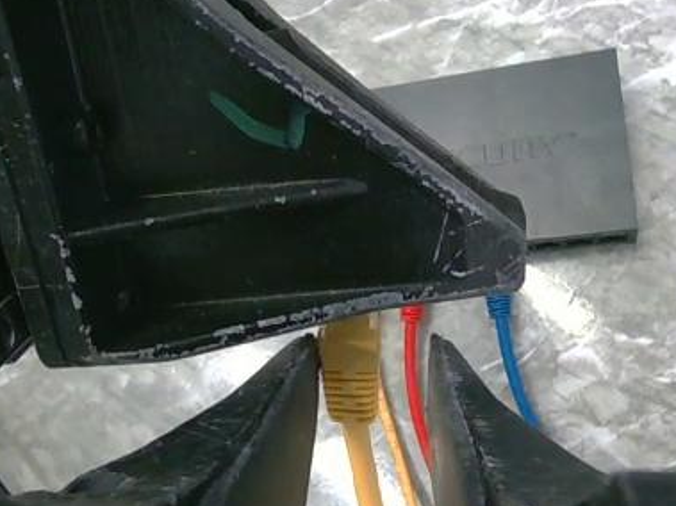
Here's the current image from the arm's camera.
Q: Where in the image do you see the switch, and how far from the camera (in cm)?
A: [534, 148], 35.8 cm
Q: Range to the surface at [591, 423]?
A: approx. 33.9 cm
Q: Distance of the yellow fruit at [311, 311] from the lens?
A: yellow fruit not visible
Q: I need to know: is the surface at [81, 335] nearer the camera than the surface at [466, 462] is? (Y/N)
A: N
